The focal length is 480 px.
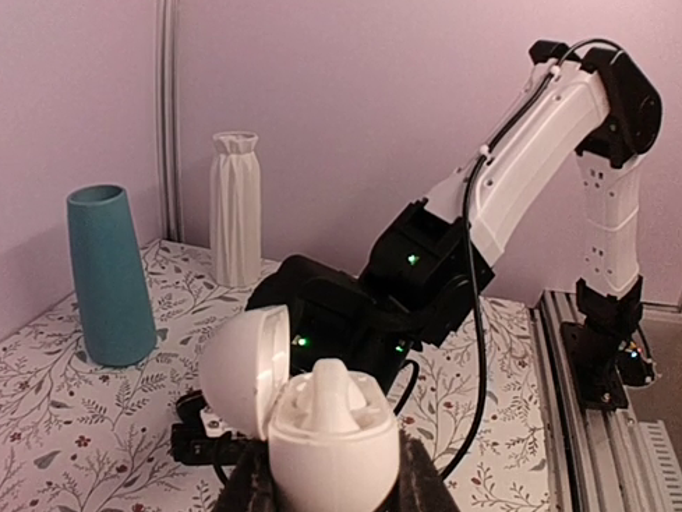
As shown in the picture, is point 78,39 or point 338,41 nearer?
point 78,39

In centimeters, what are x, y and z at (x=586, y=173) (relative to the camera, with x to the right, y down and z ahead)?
(25.0, -8.0, 43.4)

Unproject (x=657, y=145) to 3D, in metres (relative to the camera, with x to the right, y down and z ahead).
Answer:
(0.526, -0.172, 0.653)

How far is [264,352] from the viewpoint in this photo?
93mm

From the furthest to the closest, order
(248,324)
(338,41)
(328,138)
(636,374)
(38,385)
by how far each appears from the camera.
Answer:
1. (328,138)
2. (338,41)
3. (636,374)
4. (38,385)
5. (248,324)

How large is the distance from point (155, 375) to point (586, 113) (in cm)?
53.7

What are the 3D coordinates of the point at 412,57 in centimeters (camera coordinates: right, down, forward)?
(11.5, -31.5, 70.8)

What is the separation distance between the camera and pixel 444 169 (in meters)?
0.766

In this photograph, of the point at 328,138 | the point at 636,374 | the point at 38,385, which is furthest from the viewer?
the point at 328,138

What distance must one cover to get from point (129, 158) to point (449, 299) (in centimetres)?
67.9

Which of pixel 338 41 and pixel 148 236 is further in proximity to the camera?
pixel 148 236

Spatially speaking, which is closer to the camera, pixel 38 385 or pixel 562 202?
pixel 38 385

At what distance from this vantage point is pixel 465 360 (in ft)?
2.022

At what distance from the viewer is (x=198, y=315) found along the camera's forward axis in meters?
0.671

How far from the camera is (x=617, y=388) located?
0.530 m

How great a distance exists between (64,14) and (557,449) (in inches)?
33.77

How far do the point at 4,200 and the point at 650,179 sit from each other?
98.5 centimetres

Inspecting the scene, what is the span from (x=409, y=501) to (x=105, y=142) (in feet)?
2.575

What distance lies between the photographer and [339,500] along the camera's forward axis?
7.4cm

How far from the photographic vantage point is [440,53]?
0.694 metres

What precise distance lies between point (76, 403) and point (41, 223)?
28.3 cm

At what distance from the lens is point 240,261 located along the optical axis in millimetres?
737

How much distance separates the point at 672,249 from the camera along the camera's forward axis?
0.707 metres
